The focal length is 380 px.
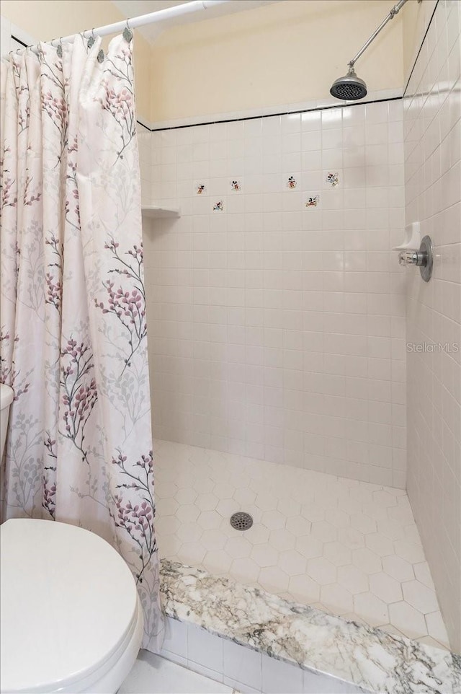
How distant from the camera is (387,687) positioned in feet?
2.86

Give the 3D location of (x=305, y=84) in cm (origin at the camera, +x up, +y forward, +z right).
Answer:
(126, 183, 36)

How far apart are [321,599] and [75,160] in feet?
4.89

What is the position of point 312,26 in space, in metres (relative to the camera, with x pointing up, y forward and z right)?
(1.52, 1.81, 0.39)

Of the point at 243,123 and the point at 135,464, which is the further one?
the point at 243,123

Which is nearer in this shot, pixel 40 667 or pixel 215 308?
pixel 40 667

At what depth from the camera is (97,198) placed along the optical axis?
1.01m

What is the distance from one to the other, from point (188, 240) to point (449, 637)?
6.37 feet

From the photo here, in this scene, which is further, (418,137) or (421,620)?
(418,137)

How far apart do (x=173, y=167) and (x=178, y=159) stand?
0.16 feet

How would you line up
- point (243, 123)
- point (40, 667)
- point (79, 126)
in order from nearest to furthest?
point (40, 667), point (79, 126), point (243, 123)

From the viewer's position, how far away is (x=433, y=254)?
120 cm

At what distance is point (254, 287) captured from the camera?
2.01 meters

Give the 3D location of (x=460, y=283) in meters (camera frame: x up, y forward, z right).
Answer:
(0.15, 0.93, 0.56)

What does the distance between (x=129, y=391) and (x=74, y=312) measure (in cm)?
27

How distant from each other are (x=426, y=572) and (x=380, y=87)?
6.49ft

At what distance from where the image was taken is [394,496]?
1761mm

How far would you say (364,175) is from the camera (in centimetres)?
177

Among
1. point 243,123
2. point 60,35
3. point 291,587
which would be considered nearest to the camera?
point 291,587

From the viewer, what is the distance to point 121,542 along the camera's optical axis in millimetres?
1054

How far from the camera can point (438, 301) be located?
116cm

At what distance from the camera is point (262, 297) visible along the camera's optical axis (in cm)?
200

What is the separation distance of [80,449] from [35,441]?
19cm
